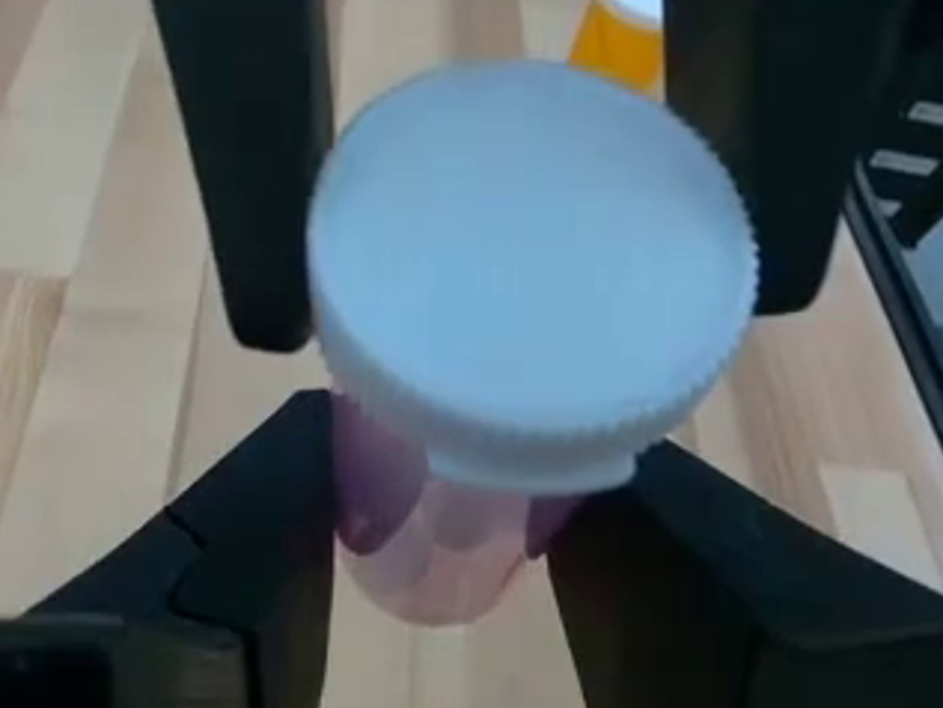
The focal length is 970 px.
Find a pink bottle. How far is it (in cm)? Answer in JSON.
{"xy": [429, 531], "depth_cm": 8.2}
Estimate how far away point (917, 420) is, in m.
0.357
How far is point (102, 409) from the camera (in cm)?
29.9
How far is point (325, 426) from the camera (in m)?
0.095
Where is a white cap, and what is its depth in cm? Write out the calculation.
Location: (530, 278)
Opposite edges: (354, 118), (688, 409)
Size in the image = sqrt((688 - 354)**2 + (409 - 118)**2) = 443 px
True size ~ 2.6 cm
Depth = focal length * true size / size in the image = 970 * 2.6 / 443 = 5.7 cm
